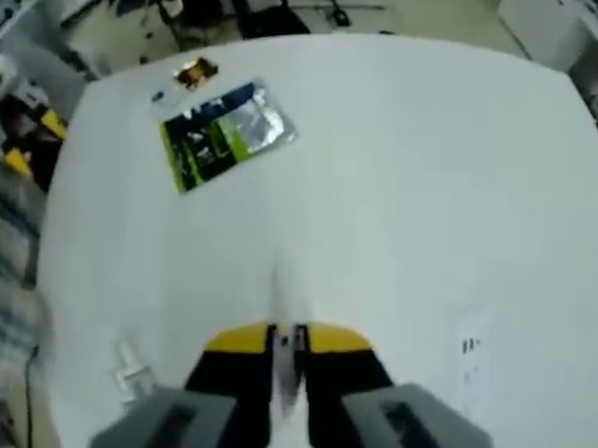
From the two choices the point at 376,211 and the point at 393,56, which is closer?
the point at 376,211

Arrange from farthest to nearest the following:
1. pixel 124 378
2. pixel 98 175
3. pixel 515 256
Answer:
pixel 98 175 > pixel 515 256 > pixel 124 378

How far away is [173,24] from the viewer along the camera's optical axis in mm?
1282

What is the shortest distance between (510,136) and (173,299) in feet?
1.680

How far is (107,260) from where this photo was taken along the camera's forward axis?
282 millimetres

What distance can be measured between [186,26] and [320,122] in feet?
5.437

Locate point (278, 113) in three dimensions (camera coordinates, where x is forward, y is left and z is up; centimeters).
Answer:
(32.5, 2.5, 14.0)

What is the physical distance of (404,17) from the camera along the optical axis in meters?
1.389

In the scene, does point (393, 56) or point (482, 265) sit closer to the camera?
point (482, 265)

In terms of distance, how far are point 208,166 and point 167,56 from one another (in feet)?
5.190

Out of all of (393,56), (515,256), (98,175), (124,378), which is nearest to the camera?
(124,378)

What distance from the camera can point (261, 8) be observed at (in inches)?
51.98

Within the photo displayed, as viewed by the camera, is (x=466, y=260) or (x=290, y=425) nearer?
(x=290, y=425)

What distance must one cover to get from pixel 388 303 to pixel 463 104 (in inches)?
12.12

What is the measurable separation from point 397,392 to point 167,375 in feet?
0.943

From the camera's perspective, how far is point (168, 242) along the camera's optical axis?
0.286 metres

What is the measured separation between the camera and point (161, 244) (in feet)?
0.937

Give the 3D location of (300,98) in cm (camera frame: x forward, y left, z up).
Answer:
(33.2, -0.4, 16.6)

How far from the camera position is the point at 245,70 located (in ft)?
1.150

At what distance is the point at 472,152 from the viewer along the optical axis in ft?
0.996

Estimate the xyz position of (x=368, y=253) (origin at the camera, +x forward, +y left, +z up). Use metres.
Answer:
(0.276, -0.072, -0.032)

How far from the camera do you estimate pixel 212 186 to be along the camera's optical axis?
0.302 meters

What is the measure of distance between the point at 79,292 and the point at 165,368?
161 millimetres
